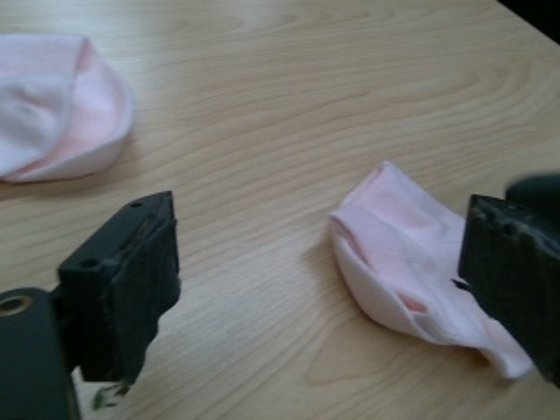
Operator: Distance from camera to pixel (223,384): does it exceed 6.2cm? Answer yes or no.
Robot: Yes
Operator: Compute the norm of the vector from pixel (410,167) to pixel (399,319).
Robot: 11.0cm
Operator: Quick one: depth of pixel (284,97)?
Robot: 22.8cm
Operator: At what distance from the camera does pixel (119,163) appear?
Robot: 16.6cm
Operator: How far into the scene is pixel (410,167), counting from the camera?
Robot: 22.2cm
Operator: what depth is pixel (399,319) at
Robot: 13.9cm
